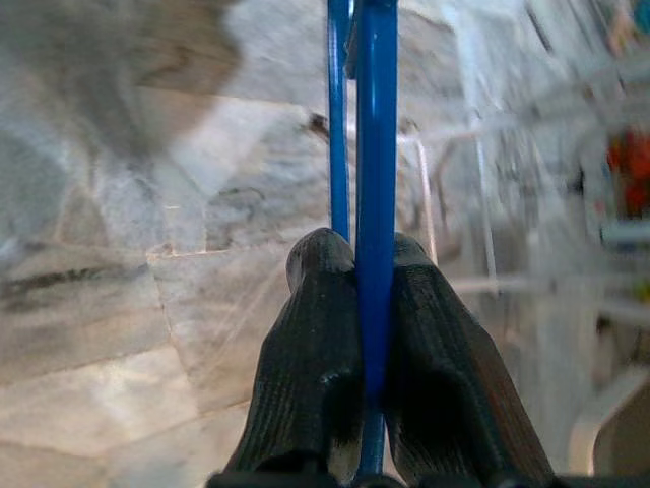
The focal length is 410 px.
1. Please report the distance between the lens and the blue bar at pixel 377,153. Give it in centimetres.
6.6
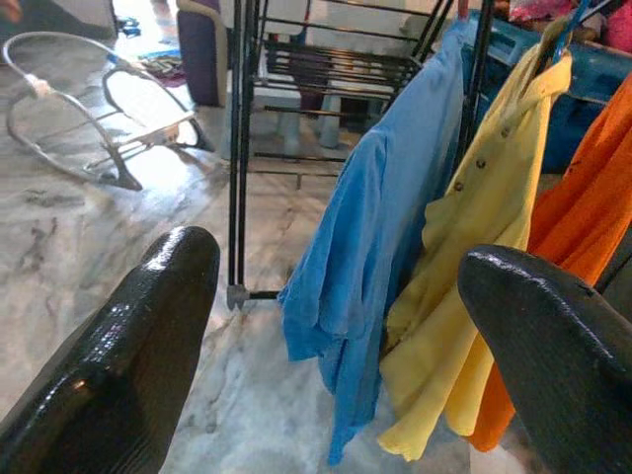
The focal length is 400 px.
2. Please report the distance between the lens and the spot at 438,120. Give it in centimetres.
43.9
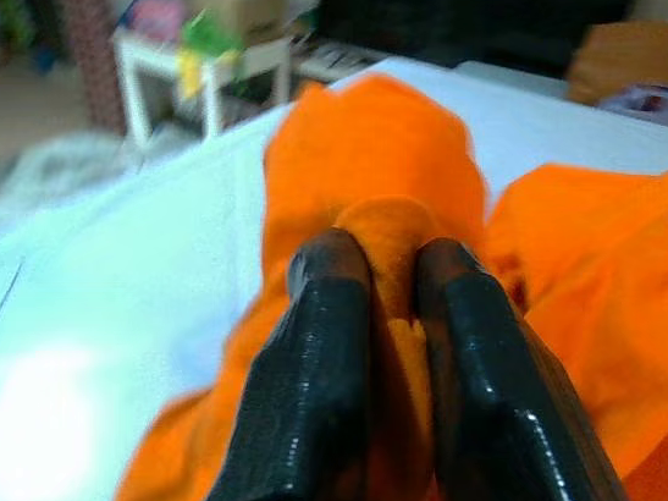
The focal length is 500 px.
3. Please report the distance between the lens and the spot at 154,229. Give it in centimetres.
29.5
